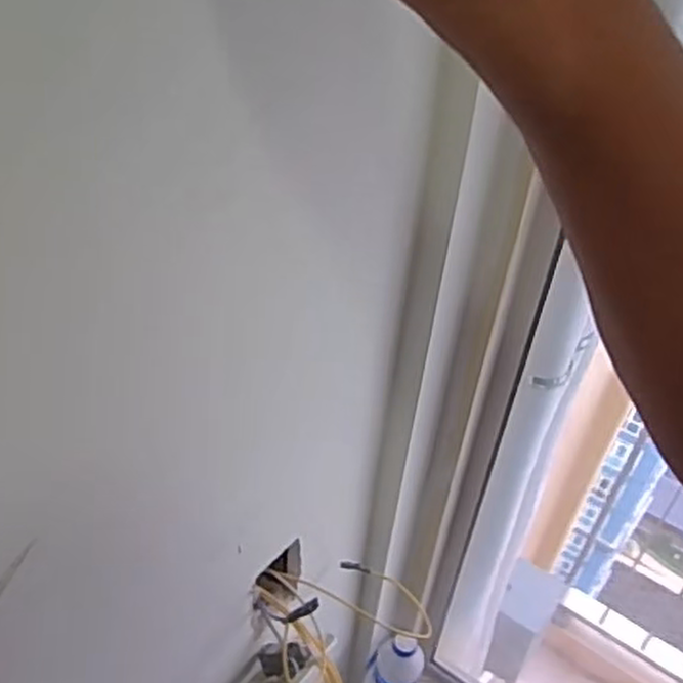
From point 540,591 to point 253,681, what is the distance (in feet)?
4.697

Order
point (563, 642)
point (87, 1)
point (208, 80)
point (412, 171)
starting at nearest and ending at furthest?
1. point (87, 1)
2. point (208, 80)
3. point (412, 171)
4. point (563, 642)

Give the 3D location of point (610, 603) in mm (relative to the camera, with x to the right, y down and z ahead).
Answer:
(753, 736, 2105)

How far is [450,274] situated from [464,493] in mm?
332

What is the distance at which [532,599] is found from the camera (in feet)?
6.439

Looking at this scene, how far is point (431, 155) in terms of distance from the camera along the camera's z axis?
548 mm

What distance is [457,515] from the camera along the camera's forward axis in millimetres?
869

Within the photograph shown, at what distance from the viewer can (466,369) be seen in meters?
0.714

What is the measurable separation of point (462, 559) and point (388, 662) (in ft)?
0.579

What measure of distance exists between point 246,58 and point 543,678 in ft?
8.074

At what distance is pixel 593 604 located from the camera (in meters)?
2.154

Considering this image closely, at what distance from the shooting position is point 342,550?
30.58 inches

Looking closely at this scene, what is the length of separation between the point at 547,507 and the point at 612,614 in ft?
1.296

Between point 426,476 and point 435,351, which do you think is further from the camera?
point 426,476

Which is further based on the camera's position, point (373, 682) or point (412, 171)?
point (373, 682)

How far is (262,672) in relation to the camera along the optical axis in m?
0.701

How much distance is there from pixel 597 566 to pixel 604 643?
242mm

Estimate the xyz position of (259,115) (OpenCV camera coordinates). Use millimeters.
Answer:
(-39, -105, 378)

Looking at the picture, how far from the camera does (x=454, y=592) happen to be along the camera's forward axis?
0.986 meters

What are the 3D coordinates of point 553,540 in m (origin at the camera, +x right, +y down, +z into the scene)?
(0.572, 0.540, 2.047)

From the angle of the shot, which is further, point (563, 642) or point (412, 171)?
point (563, 642)

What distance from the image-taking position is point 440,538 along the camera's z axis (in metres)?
0.881

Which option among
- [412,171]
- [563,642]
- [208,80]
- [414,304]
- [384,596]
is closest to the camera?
[208,80]
